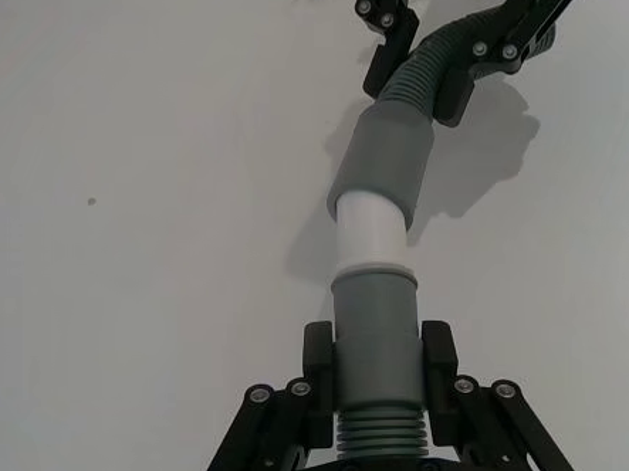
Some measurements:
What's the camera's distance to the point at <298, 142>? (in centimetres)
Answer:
32.8
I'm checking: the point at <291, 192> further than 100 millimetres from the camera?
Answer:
Yep
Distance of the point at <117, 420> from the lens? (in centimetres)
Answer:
26.3
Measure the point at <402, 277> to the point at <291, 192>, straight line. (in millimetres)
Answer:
159
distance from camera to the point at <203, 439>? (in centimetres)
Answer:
24.6
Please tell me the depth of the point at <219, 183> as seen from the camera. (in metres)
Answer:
0.328
